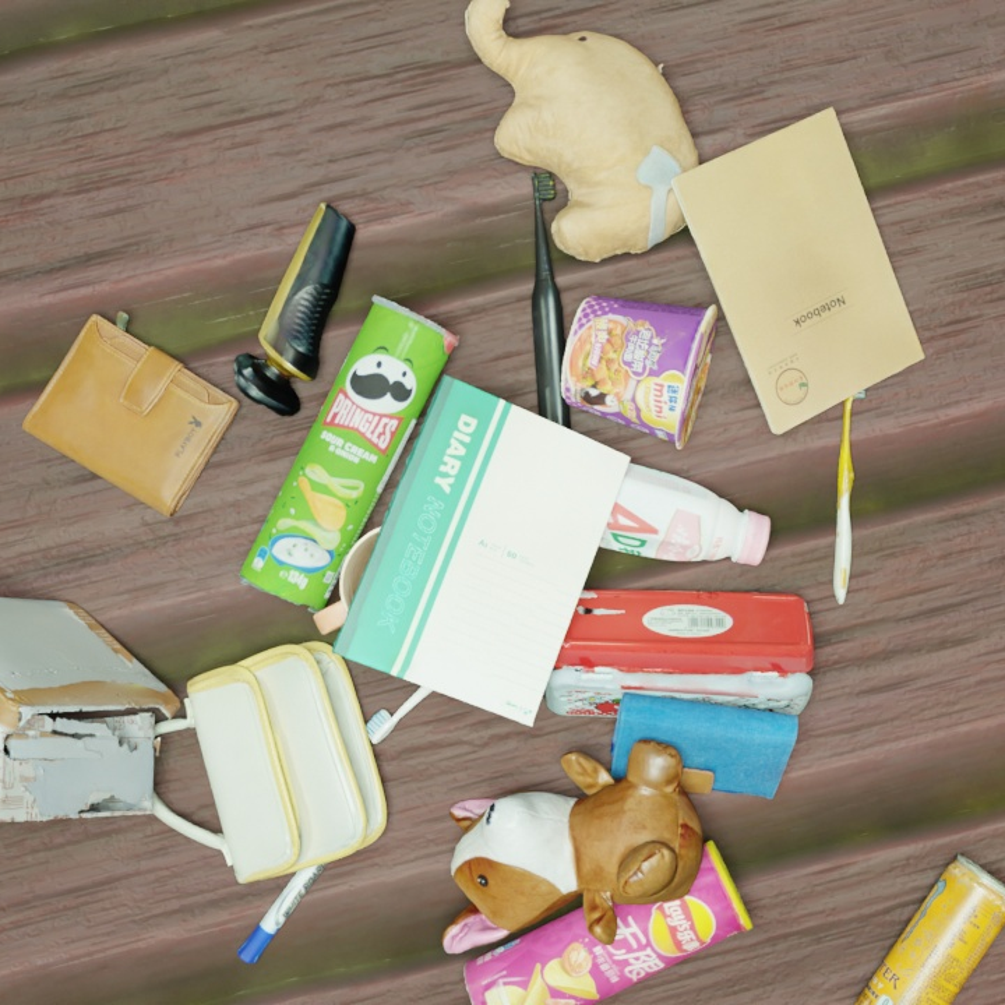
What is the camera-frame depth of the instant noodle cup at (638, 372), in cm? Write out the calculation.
Opposite edges: (709, 305), (678, 449)
Physical size across the line of sight ≈ 11.0 cm
Size in pixels = √((709 − 678)² + (449 − 305)²) = 147 px
Focal length ≈ 1280 px
Distance from the camera = focal length × physical size ÷ size in pixels = 1280 × 11.0 ÷ 147 = 95.8 cm
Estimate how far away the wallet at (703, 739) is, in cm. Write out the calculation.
Opposite edges: (613, 732), (790, 757)
Physical size across the line of sight ≈ 13.5 cm
Size in pixels = √((790 − 613)² + (757 − 732)²) = 179 px
Distance from the camera = focal length × physical size ÷ size in pixels = 1280 × 13.5 ÷ 179 = 96.5 cm
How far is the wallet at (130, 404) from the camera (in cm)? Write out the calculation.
Opposite edges: (57, 368), (208, 461)
Physical size across the line of sight ≈ 13.6 cm
Size in pixels = √((208 − 57)² + (461 − 368)²) = 177 px
Distance from the camera = focal length × physical size ÷ size in pixels = 1280 × 13.6 ÷ 177 = 98.4 cm
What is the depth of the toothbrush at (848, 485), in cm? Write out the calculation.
Opposite edges: (852, 397), (839, 605)
Physical size across the line of sight ≈ 16.5 cm
Size in pixels = √((852 − 839)² + (605 − 397)²) = 208 px
Distance from the camera = focal length × physical size ÷ size in pixels = 1280 × 16.5 ÷ 208 = 101.5 cm
